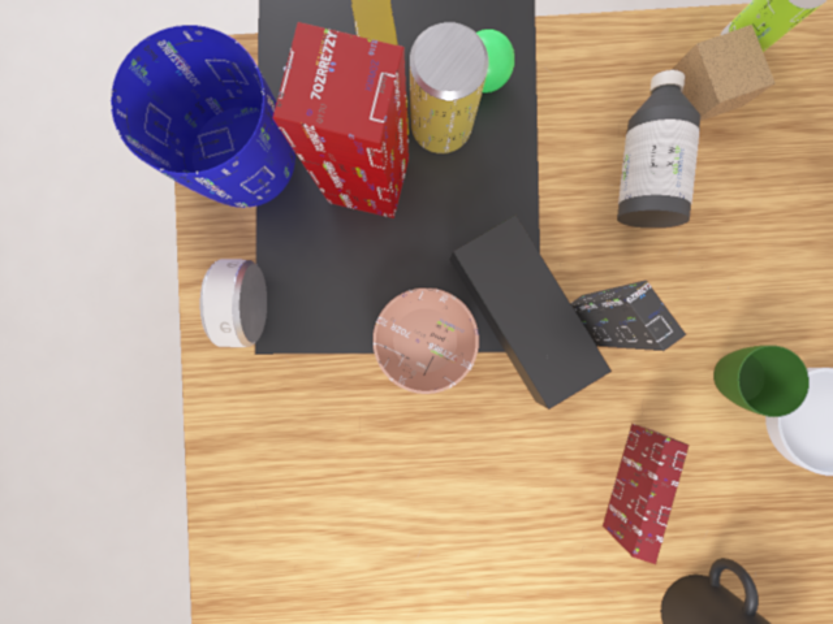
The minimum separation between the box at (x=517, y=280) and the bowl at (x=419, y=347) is 0.6 inches.
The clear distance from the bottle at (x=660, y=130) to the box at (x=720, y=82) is 0.6 inches.
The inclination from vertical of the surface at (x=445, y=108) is 0°.
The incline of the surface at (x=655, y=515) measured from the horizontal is 0°.
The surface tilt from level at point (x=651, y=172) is 35°.
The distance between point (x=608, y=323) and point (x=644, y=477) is 6.0 inches.
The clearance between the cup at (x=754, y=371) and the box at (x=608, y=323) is 4.2 inches.
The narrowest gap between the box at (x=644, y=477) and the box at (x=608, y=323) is 3.5 inches.
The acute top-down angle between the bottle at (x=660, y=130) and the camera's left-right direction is 82°.
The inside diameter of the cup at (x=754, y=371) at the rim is 2.6 inches.
